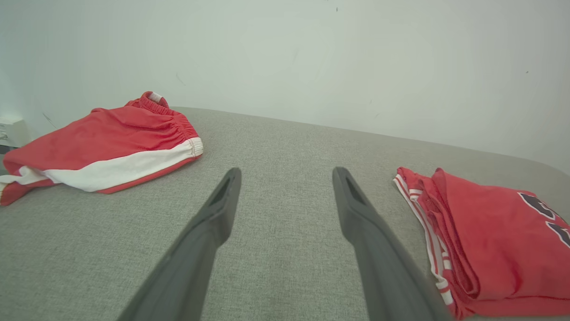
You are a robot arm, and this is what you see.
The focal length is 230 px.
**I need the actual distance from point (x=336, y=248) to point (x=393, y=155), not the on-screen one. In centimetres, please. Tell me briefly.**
Just about 24.5 cm.

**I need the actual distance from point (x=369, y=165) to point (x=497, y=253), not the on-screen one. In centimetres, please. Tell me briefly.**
Just about 18.2 cm.

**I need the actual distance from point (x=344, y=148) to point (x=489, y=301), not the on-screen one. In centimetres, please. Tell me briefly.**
Just about 26.7 cm.

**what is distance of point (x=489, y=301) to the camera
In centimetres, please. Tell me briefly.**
I'd say 18.8 cm.

